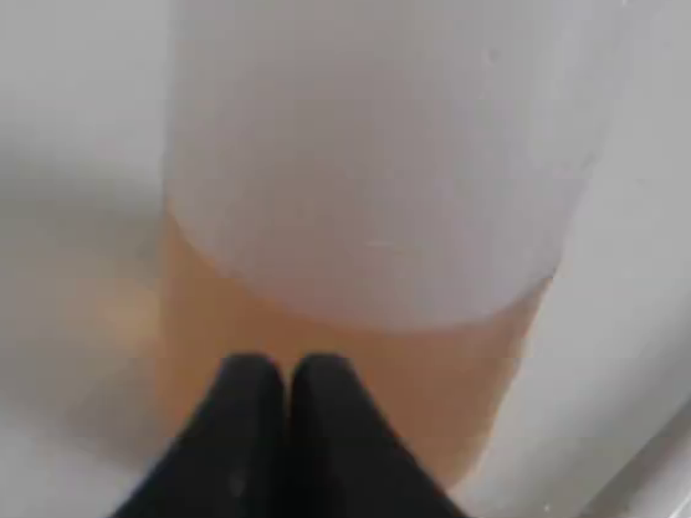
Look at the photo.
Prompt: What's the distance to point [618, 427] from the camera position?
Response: 0.240 m

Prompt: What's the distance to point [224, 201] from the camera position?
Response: 0.156 m

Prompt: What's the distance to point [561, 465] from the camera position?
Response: 0.230 m

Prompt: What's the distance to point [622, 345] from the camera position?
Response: 0.255 m

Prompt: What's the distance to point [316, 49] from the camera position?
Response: 0.131 m

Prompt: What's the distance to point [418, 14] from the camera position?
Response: 0.126 m

